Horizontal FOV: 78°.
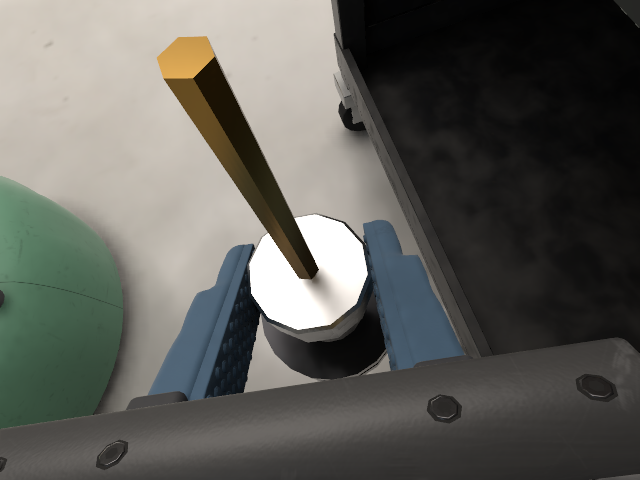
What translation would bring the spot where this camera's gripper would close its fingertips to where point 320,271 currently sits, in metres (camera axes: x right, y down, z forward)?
(0.003, 0.004, -0.025)

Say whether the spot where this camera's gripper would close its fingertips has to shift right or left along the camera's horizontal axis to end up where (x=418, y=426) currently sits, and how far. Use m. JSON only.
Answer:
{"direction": "right", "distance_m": 0.016}

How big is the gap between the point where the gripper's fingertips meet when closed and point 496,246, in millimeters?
378

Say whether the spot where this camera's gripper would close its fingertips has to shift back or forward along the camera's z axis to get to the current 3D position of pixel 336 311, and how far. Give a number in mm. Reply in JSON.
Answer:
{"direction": "back", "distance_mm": 31}

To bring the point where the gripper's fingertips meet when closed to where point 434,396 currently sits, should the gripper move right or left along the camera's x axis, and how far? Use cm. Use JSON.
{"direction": "right", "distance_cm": 2.0}

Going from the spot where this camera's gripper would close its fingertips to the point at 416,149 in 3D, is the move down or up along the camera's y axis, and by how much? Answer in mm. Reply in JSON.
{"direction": "up", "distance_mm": 128}

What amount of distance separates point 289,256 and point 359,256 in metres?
0.029

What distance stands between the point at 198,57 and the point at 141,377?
68.2 cm

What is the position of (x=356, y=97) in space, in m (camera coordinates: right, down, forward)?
(0.052, -0.203, 0.559)

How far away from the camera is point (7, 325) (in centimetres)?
46.9

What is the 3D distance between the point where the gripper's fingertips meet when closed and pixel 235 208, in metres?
0.588

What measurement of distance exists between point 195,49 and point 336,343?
141 millimetres

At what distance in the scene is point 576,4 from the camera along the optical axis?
58.0 centimetres

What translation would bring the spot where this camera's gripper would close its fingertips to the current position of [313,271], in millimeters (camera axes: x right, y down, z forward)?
(1, 4, -29)

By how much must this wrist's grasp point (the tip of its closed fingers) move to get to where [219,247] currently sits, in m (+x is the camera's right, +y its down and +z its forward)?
(-0.174, 0.007, 0.540)

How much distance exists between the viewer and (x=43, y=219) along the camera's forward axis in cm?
57.4

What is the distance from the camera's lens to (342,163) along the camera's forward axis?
71.8 cm

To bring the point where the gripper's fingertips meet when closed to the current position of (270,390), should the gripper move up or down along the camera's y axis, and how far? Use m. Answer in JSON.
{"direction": "down", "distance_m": 0.019}

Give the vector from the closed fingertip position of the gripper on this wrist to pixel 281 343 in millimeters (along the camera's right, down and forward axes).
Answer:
(-14, 40, 22)

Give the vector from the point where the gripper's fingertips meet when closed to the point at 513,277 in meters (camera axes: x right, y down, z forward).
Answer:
(0.224, 0.037, 0.296)
